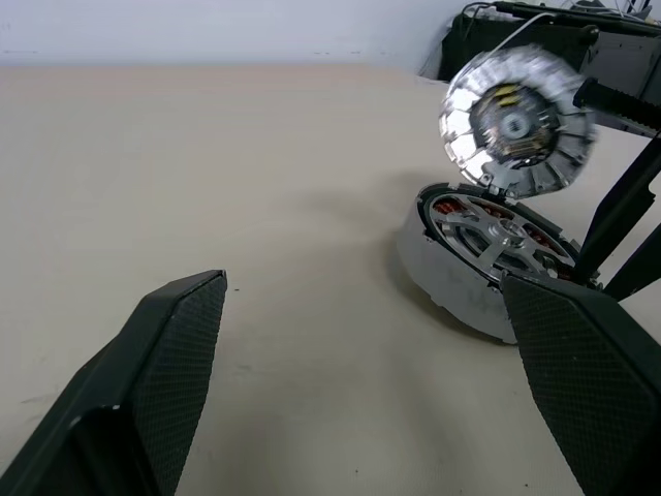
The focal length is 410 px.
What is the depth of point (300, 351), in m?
0.154
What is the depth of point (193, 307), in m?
0.080
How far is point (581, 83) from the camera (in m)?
0.181
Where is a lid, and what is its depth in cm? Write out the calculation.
Position in the image: (517, 136)
Edge pixels: (500, 49), (532, 196)
Apparent size = √((532 - 500)² + (196 - 49)²) = 150 px
True size ≈ 7.7 cm
Distance from the camera = focal length × true size / apparent size = 410 × 7.7 / 150 = 21.0 cm
